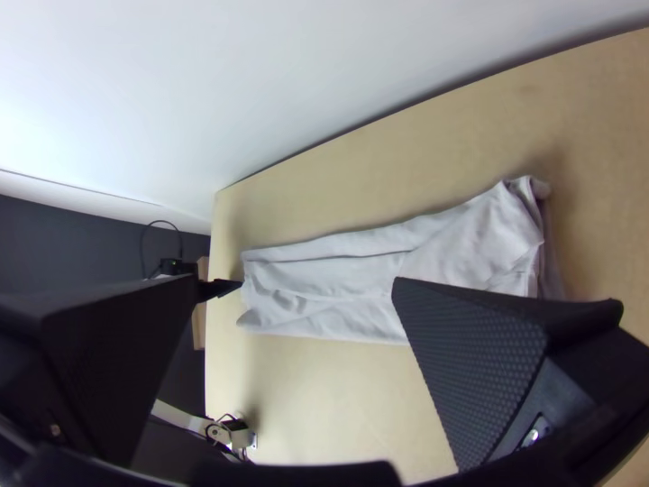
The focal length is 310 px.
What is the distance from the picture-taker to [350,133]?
0.53 metres

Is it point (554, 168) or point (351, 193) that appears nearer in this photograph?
point (554, 168)

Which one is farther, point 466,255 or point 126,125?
point 126,125

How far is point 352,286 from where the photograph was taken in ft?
1.62

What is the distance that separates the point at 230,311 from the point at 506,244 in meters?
0.68

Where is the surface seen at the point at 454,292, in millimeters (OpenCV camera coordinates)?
(35, 14, 78)

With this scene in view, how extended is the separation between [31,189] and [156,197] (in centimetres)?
73.7

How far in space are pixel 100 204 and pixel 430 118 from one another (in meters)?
1.45

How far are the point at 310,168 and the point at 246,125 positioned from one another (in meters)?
0.15

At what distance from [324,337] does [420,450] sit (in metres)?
0.26

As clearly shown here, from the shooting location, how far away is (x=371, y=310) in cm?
46.0

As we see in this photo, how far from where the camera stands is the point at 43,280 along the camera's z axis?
3.947 ft

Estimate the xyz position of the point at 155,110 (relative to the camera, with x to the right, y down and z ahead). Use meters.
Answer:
(-0.315, -0.244, 0.479)

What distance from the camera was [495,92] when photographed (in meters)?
0.33

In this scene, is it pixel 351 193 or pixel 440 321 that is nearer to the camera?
pixel 440 321

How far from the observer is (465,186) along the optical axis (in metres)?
0.37

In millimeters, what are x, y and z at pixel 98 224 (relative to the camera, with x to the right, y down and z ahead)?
(-1313, -76, 1463)

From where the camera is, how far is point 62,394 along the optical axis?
0.04m

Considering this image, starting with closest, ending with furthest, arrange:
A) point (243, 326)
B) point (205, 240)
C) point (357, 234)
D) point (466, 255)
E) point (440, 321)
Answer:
point (440, 321), point (466, 255), point (357, 234), point (243, 326), point (205, 240)

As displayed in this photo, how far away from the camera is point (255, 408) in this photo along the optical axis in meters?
0.66

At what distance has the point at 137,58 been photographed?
329 millimetres

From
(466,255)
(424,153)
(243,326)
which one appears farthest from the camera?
(243,326)

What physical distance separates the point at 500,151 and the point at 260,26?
1.118ft
